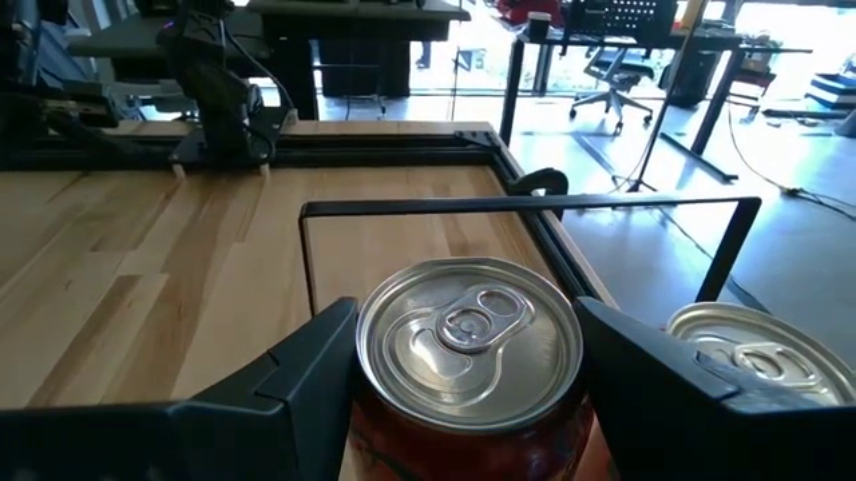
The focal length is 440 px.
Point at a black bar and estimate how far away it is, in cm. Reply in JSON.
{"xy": [515, 62], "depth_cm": 253.7}
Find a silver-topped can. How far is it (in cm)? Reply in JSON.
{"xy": [738, 334], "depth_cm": 13.2}
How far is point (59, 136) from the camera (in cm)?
55.1
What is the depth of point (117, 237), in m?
0.43
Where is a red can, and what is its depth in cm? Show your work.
Pixel: (474, 409)
Opposite edges: (363, 369), (578, 369)
Apparent size = 578 − 363 = 215 px
Physical size ≈ 4.5 cm
Distance = focal length × physical size / apparent size = 440 × 4.5 / 215 = 9.2 cm
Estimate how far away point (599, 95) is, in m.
3.34
